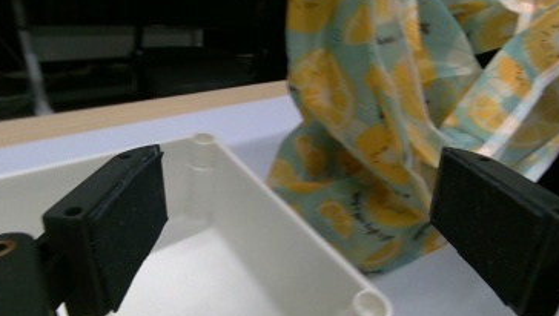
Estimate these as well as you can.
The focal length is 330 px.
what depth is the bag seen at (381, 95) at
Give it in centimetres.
About 17.5 centimetres.
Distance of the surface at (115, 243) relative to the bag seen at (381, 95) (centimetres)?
Roughly 14.5 centimetres in a straight line.
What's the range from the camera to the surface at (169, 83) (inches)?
It's 41.0 inches away.
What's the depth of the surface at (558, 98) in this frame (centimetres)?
Roughly 23.3 centimetres from the viewpoint.
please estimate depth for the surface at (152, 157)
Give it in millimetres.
I'd estimate 92 millimetres.
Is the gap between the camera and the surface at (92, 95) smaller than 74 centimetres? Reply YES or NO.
NO
